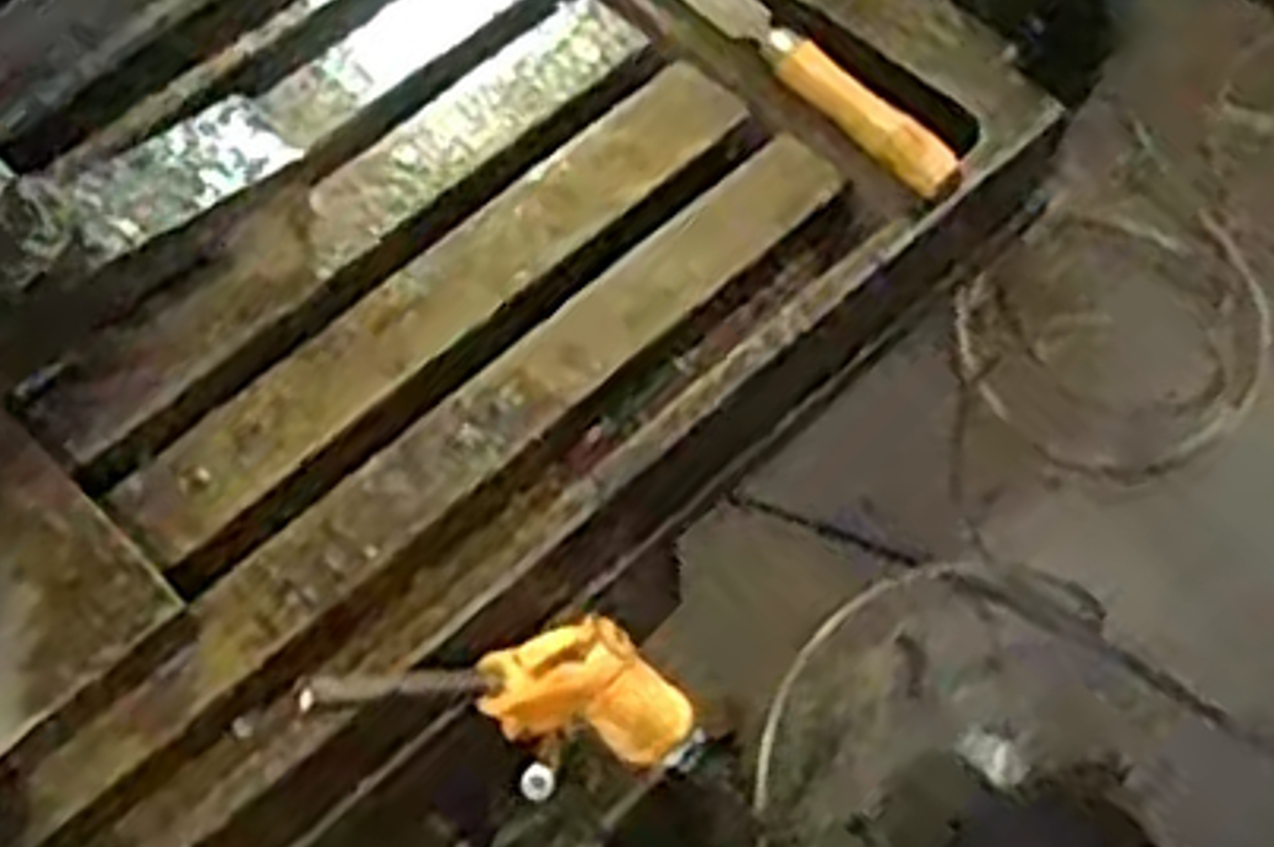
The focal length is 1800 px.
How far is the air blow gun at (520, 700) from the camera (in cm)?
54.9
